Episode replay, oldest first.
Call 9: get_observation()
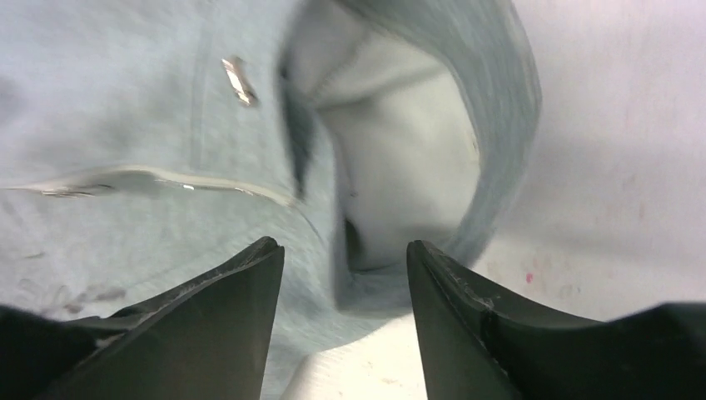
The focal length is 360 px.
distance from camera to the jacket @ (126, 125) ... 23.1cm
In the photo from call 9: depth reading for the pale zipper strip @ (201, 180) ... 22.4cm
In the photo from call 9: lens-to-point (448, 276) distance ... 9.8cm
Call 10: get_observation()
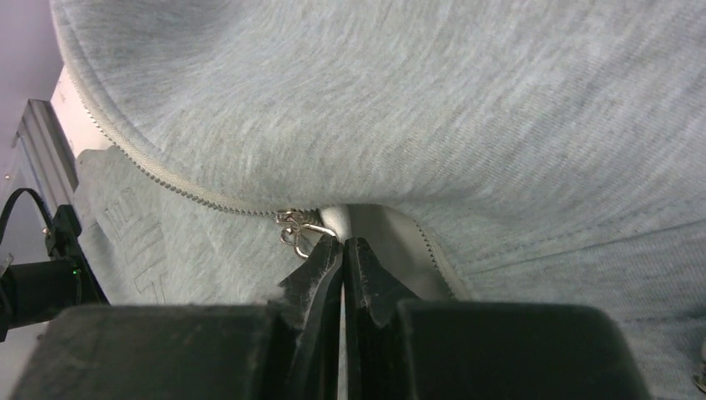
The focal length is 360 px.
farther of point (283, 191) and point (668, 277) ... point (283, 191)
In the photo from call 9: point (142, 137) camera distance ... 23.0cm
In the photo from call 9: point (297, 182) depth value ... 20.9cm
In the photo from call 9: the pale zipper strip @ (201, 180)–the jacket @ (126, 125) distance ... 6.3cm
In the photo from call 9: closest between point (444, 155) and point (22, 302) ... point (444, 155)
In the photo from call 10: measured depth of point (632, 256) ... 10.6cm
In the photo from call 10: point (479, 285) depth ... 13.4cm
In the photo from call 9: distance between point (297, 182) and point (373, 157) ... 5.7cm
